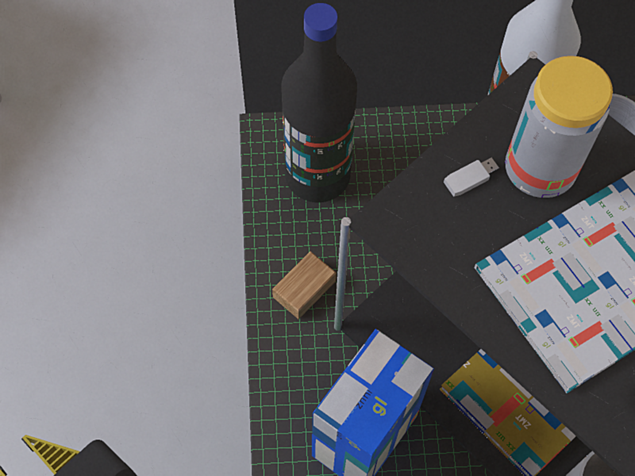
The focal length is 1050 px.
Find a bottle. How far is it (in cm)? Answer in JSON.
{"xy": [318, 112], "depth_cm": 103.2}
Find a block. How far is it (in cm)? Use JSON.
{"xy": [304, 285], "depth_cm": 113.5}
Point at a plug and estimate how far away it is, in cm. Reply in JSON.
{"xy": [470, 176], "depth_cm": 91.0}
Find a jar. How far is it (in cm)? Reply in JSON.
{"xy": [558, 125], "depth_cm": 80.7}
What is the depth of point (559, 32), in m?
1.04
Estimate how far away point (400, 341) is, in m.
1.13
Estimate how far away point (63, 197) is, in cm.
190.7
